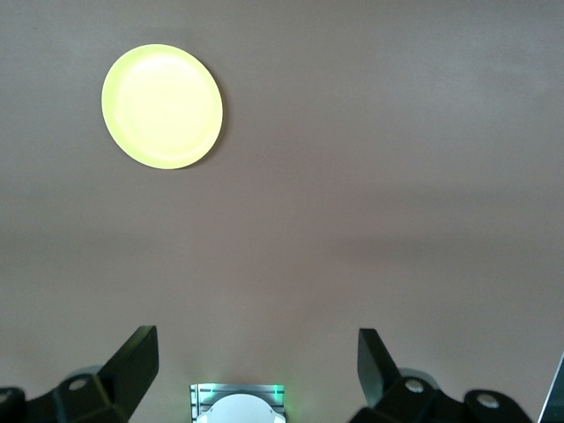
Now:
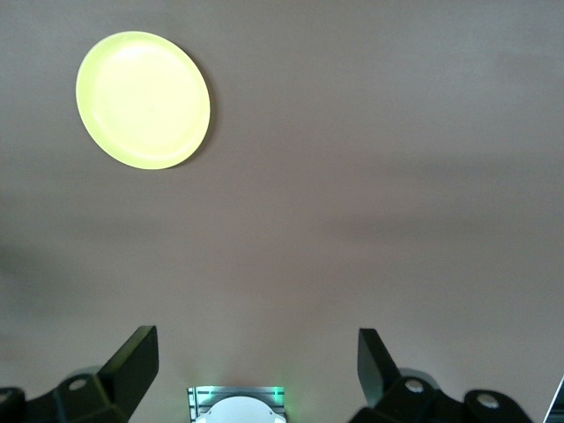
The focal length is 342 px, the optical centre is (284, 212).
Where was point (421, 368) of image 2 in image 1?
[421, 368]
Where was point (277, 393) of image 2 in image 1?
[277, 392]
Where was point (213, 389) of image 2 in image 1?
[215, 386]
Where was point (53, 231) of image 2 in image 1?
[70, 226]
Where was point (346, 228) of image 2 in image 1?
[345, 228]
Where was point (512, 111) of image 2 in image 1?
[496, 122]
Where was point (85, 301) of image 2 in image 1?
[95, 296]
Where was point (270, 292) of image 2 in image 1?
[273, 289]
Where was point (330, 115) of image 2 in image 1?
[331, 122]
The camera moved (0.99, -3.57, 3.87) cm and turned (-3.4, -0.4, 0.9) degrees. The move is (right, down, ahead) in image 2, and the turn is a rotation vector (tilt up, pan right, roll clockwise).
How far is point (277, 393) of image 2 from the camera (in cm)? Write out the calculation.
Match in image 1: (277, 392)
Lens distortion: small
Corrected for the turn = (277, 392) rotated by (3.4, 0.4, -0.9) degrees = (282, 367)
Shift in y = 367 − 393 = -26 px
Pixels from centre = 367 − 212 = 155 px
Depth = (focal length × move down − pixels from centre × move ahead) / shift = (342 × (-3.57) − 155 × 3.87) / (-26) = (-1220.94 − 599.85) / (-26) = -1820.79 / (-26) = 70.0 cm
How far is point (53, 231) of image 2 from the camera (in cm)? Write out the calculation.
Match in image 1: (70, 226)
Lens distortion: small
Corrected for the turn = (70, 226) rotated by (3.4, 0.4, -0.9) degrees = (74, 209)
Shift in y = 209 − 231 = -22 px
Pixels from centre = 209 − 212 = -3 px
Depth = (focal length × move down − pixels from centre × move ahead) / shift = (342 × (-3.57) − (-3) × 3.87) / (-22) = (-1220.94 − (-11.61)) / (-22) = -1209.33 / (-22) = 55.0 cm
